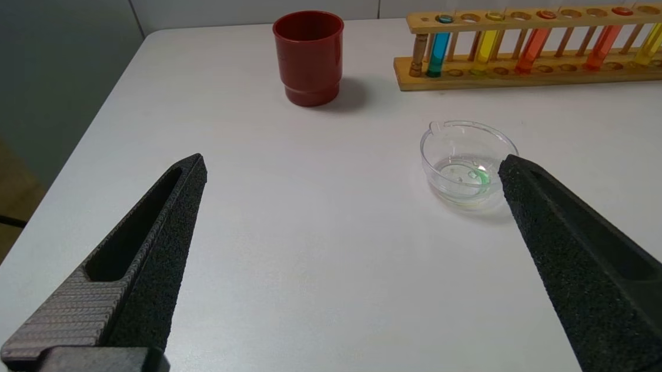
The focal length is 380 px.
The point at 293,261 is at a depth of 323 millimeters.
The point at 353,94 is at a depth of 485 millimeters.
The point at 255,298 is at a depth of 302 millimeters.
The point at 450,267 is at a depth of 317 millimeters.
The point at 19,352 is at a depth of 62 millimeters.
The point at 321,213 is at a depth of 357 millimeters.
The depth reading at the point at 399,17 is 637 millimeters.
